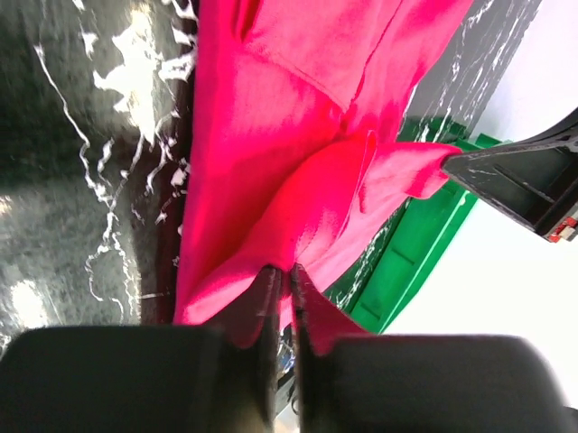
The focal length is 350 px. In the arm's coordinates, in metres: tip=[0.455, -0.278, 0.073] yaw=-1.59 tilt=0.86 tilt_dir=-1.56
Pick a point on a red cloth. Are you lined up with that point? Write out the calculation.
Red cloth: pixel (302, 170)
Where the gripper would land if lowered straight down: (257, 244)
Gap right in the picture ~ 0.050 m
Gap up in the picture ~ 0.002 m
Picture right, in the arm's axes = (cos(yaw), sin(yaw)) = (cos(-1.59), sin(-1.59)) = (-0.019, -1.000)
Picture up, in the arm's axes = (-sin(yaw), cos(yaw)) = (1.000, -0.019)
Move = gap right * picture right + gap up * picture up = 0.050 * (-0.019, -1.000) + 0.002 * (1.000, -0.019) = (0.001, -0.050) m
Target = tip + move = (0.455, -0.278) + (0.001, -0.050) = (0.456, -0.328) m
Length of the move = sqrt(0.001**2 + (-0.050)**2) = 0.050 m
Lined up (within 0.02 m)? 0.050 >= 0.02, so no
